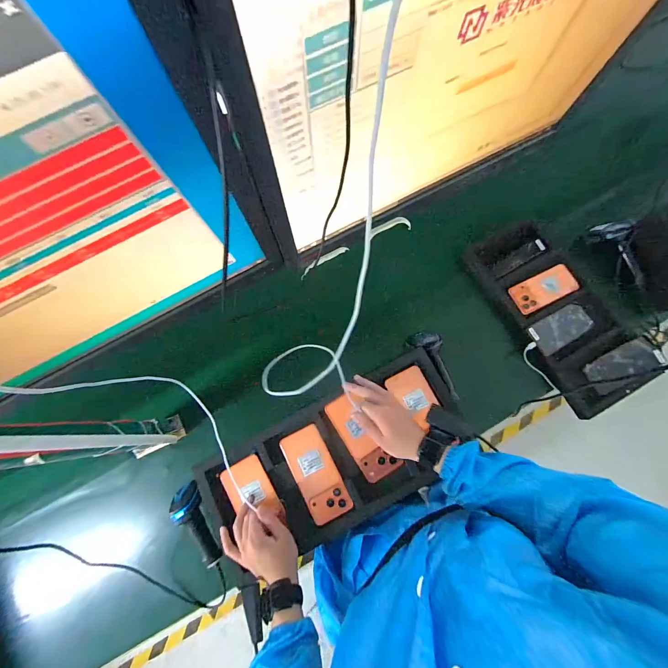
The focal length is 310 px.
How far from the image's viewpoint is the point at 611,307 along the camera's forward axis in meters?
0.744

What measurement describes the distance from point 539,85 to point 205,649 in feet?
5.593

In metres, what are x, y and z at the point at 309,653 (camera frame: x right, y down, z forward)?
(-0.033, 0.420, 0.414)

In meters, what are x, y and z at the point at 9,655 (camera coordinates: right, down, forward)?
(-0.653, 0.648, 0.634)

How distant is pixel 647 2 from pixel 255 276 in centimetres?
51.7

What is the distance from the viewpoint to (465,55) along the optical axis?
207mm

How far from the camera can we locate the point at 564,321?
74.7cm

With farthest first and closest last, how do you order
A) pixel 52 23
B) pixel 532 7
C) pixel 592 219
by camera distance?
1. pixel 592 219
2. pixel 532 7
3. pixel 52 23

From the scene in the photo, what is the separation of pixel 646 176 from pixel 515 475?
0.830m

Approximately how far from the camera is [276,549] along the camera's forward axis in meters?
0.497

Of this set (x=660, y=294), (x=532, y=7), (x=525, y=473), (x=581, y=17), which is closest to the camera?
(x=532, y=7)

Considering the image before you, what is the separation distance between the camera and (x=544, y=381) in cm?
71.6

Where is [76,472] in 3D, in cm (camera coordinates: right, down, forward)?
(-59.8, 32.1, 73.0)

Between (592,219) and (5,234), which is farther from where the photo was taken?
(592,219)

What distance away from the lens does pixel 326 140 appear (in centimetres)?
21.5

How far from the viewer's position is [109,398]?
0.605 metres

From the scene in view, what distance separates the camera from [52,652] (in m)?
0.667

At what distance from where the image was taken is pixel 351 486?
566 mm

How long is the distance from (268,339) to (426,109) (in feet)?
1.463

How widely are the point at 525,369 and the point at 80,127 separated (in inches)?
32.37

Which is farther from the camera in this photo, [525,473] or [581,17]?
[525,473]

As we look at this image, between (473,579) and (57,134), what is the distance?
16.51 inches

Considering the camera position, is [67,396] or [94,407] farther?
[94,407]
